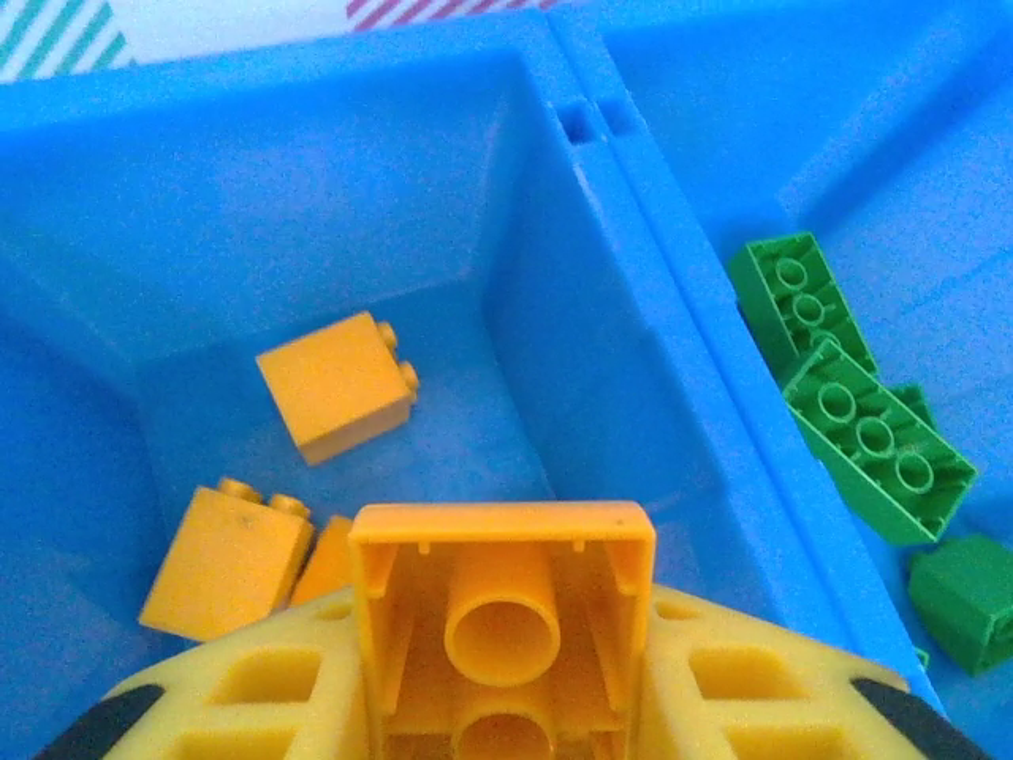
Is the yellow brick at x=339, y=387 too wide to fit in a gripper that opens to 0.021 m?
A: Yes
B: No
A
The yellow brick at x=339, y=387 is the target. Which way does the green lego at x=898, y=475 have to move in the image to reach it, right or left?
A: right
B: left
B
